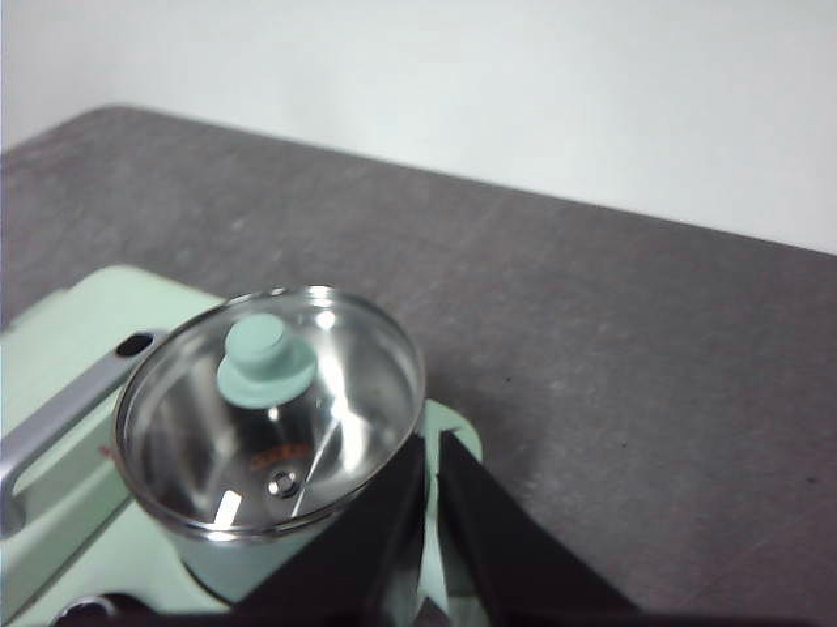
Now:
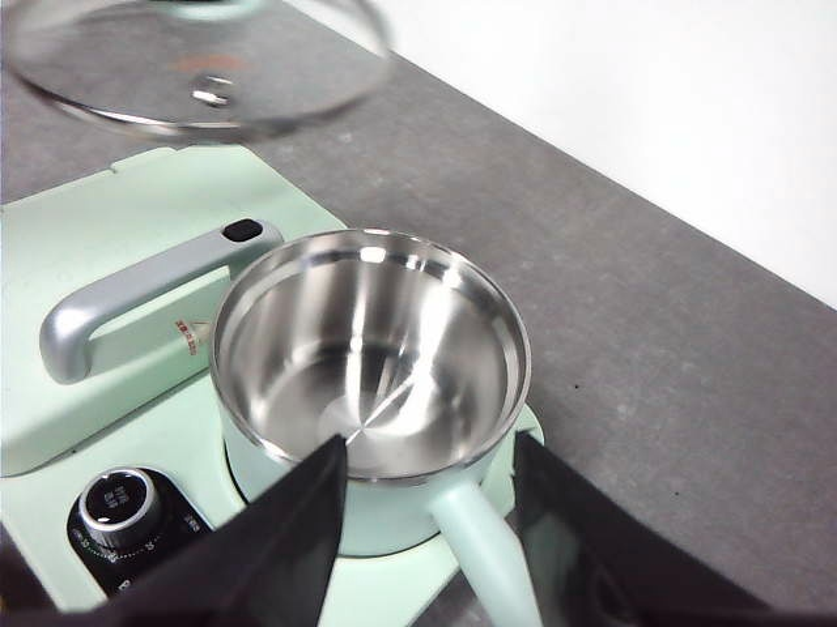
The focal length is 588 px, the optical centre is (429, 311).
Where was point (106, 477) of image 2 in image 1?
[65, 613]
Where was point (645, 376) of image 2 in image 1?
[568, 349]
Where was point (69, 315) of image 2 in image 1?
out of view
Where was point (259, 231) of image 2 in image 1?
[150, 340]
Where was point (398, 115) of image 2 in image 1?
[282, 189]
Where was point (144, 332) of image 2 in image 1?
[68, 467]
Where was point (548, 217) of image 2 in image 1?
[444, 235]
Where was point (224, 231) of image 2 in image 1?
[117, 351]
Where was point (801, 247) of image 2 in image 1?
[673, 188]
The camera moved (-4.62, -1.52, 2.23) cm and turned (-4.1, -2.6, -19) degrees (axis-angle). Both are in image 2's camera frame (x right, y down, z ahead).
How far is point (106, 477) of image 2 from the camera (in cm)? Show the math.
Same point in image 1: (65, 613)
Lens distortion: small
With the camera's turn undone = (65, 613) rotated by (4.1, 2.6, 19) degrees = (42, 433)
Shift in x = 42 - 106 = -64 px
Pixels from centre = 42 - 429 = -387 px
Depth = (focal length · move right - pixels from centre · move ahead) / shift = (588 · (-4.62) - (-387) · 2.23) / (-64) = (-2716.56 - (-863.01)) / (-64) = -1853.55 / (-64) = 29.0 cm
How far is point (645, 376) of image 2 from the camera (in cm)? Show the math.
Same point in image 1: (568, 349)
Lens distortion: small
With the camera's turn undone = (568, 349) rotated by (4.1, 2.6, 19) degrees = (582, 356)
Shift in x = 582 - 645 = -63 px
Pixels from centre = 582 - 429 = 153 px
Depth = (focal length · move right - pixels from centre · move ahead) / shift = (588 · (-4.62) - 153 · 2.23) / (-63) = (-2716.56 - 341.19) / (-63) = -3057.75 / (-63) = 48.5 cm
